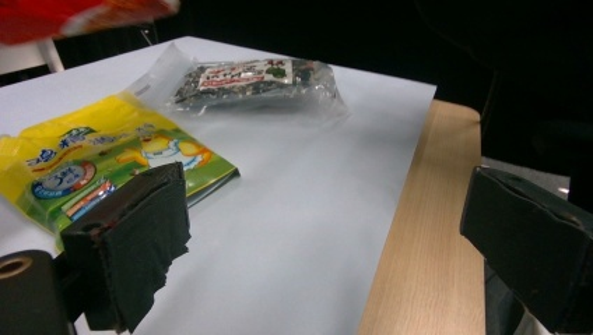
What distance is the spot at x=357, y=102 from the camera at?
It's 0.412 m away.
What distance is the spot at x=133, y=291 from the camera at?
It's 0.069 m away.
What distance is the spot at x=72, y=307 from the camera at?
It's 0.060 m away.
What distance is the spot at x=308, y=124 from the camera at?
It's 0.354 m away.
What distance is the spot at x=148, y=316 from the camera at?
It's 0.168 m away.
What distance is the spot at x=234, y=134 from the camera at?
It's 0.327 m away.
